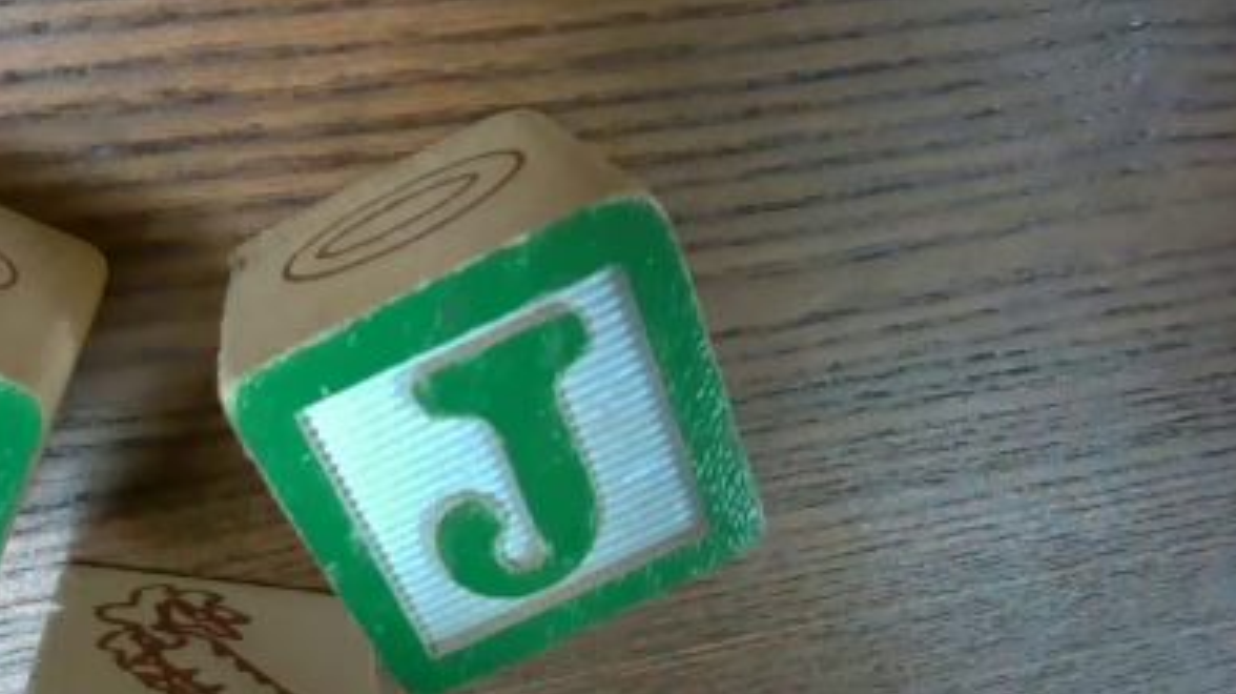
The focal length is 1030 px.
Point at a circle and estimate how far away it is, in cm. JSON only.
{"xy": [436, 197], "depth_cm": 7.6}
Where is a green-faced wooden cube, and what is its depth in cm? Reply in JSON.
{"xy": [477, 395], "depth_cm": 6.7}
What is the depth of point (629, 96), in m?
0.090
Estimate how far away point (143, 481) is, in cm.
9.8
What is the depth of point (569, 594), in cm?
7.5
